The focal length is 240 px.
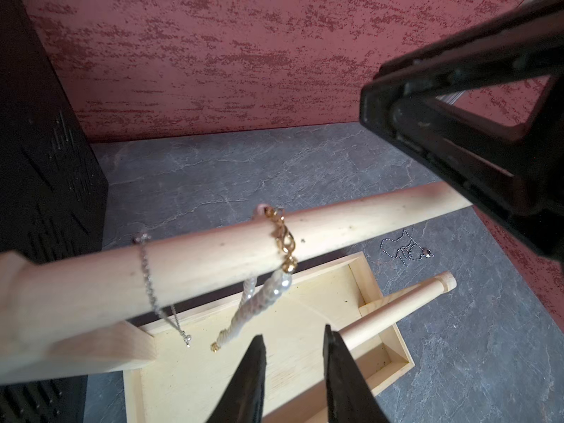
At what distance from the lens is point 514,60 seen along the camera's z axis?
5.7 cm

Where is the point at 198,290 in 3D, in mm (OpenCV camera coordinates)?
(-24, 21, 70)

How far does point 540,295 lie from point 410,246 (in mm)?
397

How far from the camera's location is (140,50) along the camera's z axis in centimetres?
28.5

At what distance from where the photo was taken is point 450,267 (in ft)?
1.457

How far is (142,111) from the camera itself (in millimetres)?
350

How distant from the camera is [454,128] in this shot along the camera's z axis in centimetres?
9.7

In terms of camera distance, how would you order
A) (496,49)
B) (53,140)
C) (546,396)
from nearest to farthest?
(496,49), (53,140), (546,396)

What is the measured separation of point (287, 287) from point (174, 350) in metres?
0.239

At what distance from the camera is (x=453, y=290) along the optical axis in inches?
16.56

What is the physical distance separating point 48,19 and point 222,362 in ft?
1.187

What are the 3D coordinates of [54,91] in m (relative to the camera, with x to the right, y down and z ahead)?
(-0.175, -0.087, 0.194)

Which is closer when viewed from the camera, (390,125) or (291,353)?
(390,125)

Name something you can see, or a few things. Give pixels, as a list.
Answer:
- thin silver chain (148, 270)
- ball chain (405, 250)
- necklace (265, 297)

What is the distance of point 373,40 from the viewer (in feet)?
1.277

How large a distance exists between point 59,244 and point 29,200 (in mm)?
49

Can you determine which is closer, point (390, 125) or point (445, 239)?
point (390, 125)

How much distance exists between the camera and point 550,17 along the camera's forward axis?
58mm
